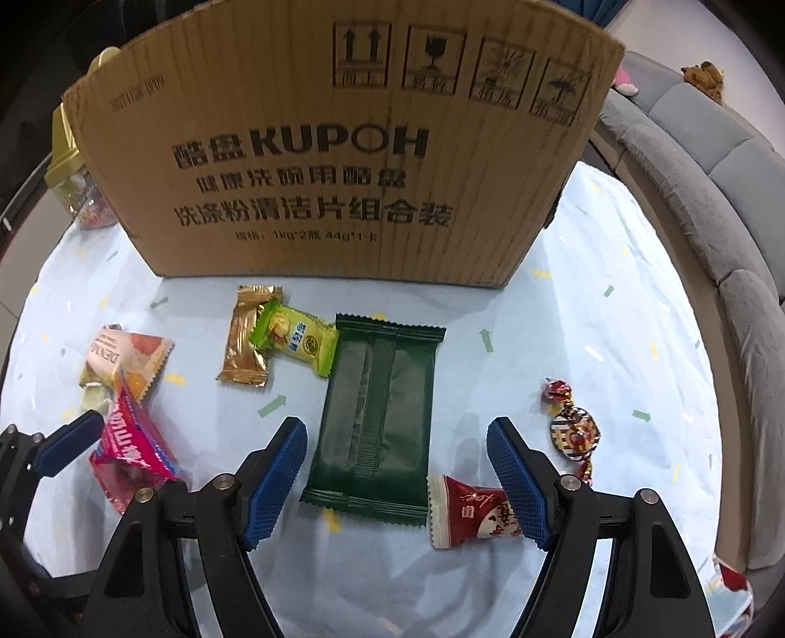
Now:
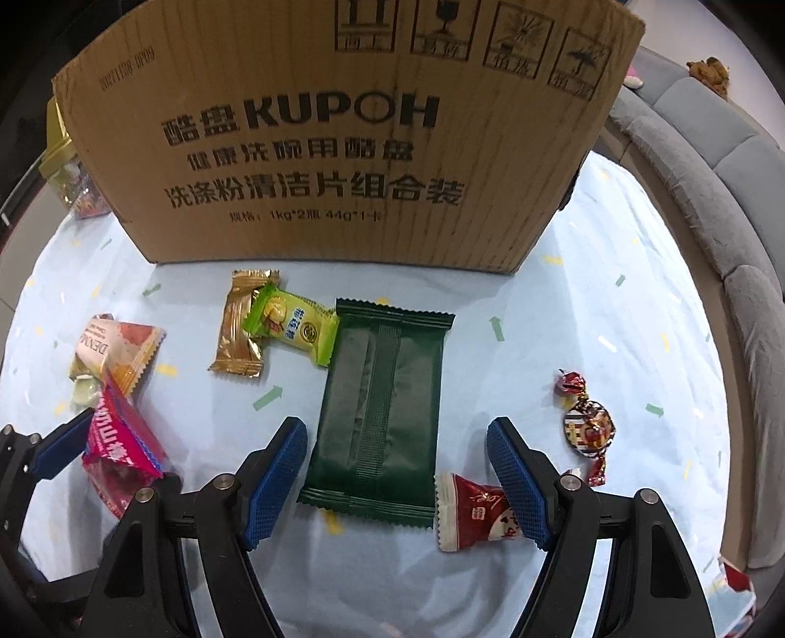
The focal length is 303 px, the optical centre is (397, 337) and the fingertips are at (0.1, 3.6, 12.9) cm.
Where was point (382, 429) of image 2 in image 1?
[378, 434]
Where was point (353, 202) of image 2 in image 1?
[351, 225]
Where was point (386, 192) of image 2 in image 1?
[381, 215]
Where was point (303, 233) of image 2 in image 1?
[305, 252]
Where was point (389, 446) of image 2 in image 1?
[385, 450]
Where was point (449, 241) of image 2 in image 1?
[440, 259]
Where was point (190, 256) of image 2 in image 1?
[197, 271]
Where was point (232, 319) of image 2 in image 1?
[239, 332]
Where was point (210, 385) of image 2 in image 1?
[217, 393]
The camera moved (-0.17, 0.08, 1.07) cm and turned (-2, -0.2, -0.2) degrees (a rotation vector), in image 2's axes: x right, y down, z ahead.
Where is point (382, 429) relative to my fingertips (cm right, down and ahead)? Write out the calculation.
In image 1: (378, 434)
Lens distortion: small
With the camera's turn undone = (378, 434) rotated by (2, 0.2, 0.2) degrees = (379, 422)
Disparity in y = 422 - 429 = -7 px, too small to triangulate
Depth ≈ 11.4 cm
Right of the camera = (x - centre x) * depth / focal length = (382 - 397) * 11.4 / 303 = -0.6 cm
Down from the camera = (y - centre y) * depth / focal length = (429 - 337) * 11.4 / 303 = 3.5 cm
Offset = (right, down, depth) - fingertips = (-0.6, 3.5, 11.4) - (0.1, 3.6, 12.9) = (-0.7, -0.1, -1.5) cm
Would closing now pinch that exact spot? yes
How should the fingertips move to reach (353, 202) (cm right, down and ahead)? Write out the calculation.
In image 1: (351, 225)
Lens distortion: too large to triangulate
Depth ≈ 11.5 cm
Right of the camera ≈ -1.8 cm
Down from the camera ≈ -5.6 cm
Offset = (right, down, depth) - fingertips = (-1.8, -5.6, 11.5) - (0.1, 3.6, 12.9) = (-1.9, -9.2, -1.4) cm
Would closing now pinch that exact spot? no
